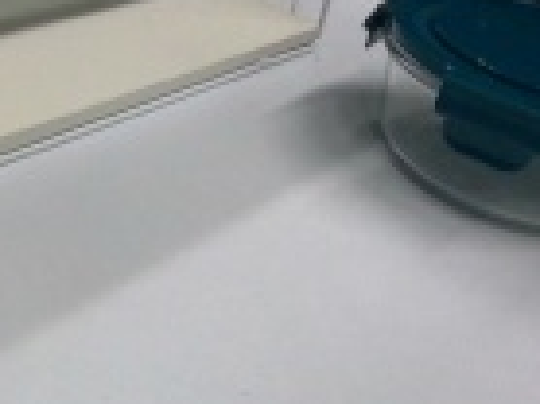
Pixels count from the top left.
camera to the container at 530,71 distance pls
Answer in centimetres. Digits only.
39.4

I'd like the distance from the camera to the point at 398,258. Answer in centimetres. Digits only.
37.1

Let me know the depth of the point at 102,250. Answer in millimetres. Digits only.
324

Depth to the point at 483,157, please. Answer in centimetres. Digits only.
43.0

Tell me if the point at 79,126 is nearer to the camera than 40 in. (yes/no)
Yes.

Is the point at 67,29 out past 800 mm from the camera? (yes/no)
No.

